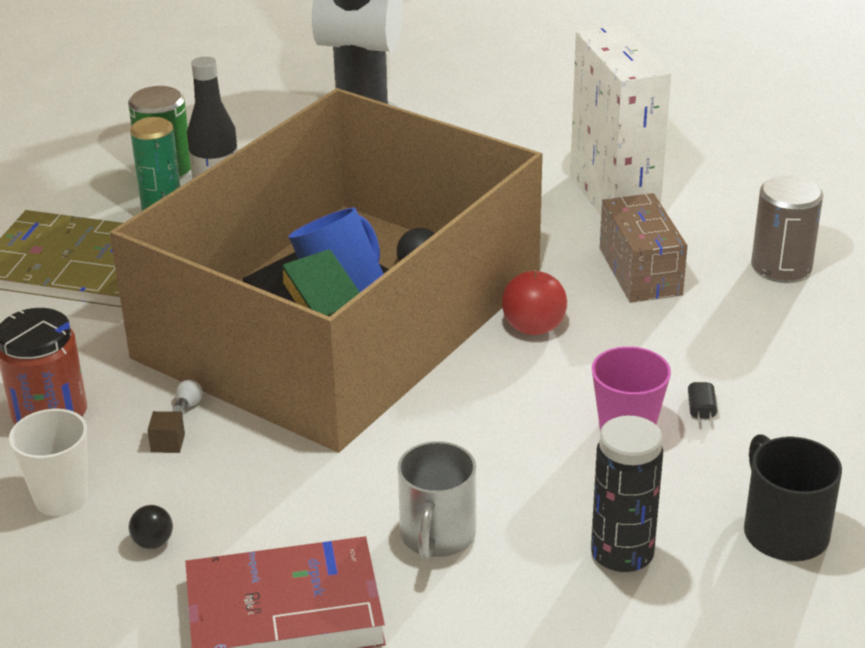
Prompt: Distance from the plug at pixel <702, 400> to the can at pixel <155, 159>? Tell me briefly.
Response: Close to 2.5 feet.

Prompt: Now find how far the cube at pixel <165, 432> is from the spot at pixel <607, 280>. Tell me briefly.
Response: Roughly 1.9 feet.

Prompt: Please tell me whether the cube at pixel <165, 432> or the spot at pixel <421, 126> is farther from the camera. Tell me briefly.
Response: Looks like the spot at pixel <421, 126>.

Prompt: Of the two, the plug at pixel <702, 400> and the jar at pixel <627, 494>, which is closest to the camera? Tell me briefly.
Response: The jar is nearer the lens.

Prompt: What's the depth to the can at pixel <155, 159>? Tell me briefly.
Response: I'd estimate 6.4 feet.

Prompt: Which sits further from the lens, the spot at pixel <324, 622> or the spot at pixel <363, 266>? Tell me briefly.
Response: The spot at pixel <363, 266>, by depth.

Prompt: The spot at pixel <607, 280> — depth? Tell me briefly.
Response: Close to 6.3 feet.

Prompt: If you measured straight from the jar at pixel <627, 494> to the spot at pixel <363, 266> with a ruler, what would you get? Tell me briefly.
Response: Straight line: 1.4 feet.

